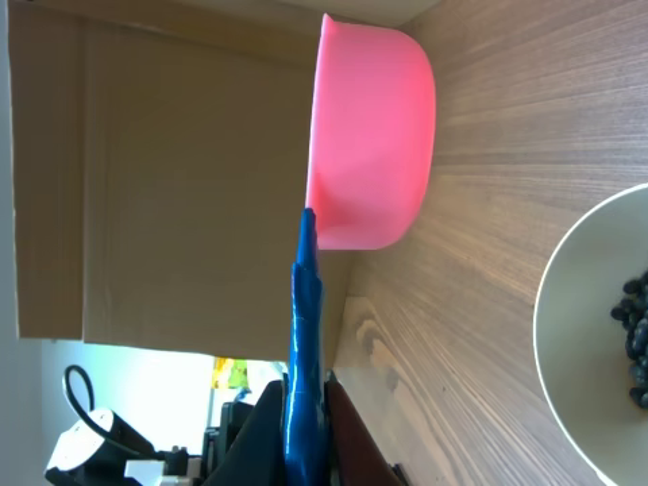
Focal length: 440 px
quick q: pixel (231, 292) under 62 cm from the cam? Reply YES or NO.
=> NO
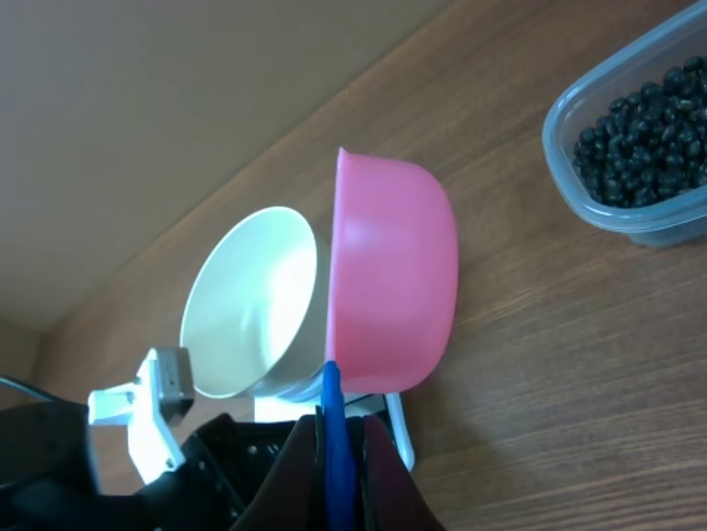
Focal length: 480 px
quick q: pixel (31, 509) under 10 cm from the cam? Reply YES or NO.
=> NO
